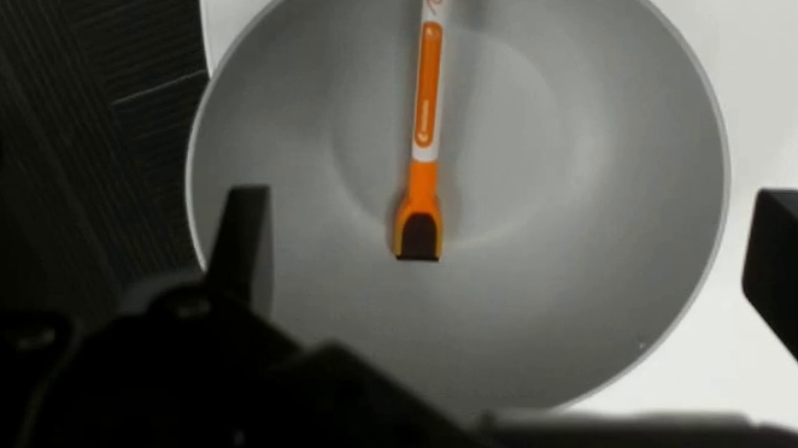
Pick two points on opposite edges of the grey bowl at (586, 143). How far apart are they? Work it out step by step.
Real size ≈ 17.1 cm
Edge pixels: (234, 46), (704, 279)
Apparent size = √((704 − 234)² + (279 − 46)²) = 525 px
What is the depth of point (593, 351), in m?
0.310
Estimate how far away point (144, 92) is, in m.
1.115
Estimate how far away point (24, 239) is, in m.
1.192
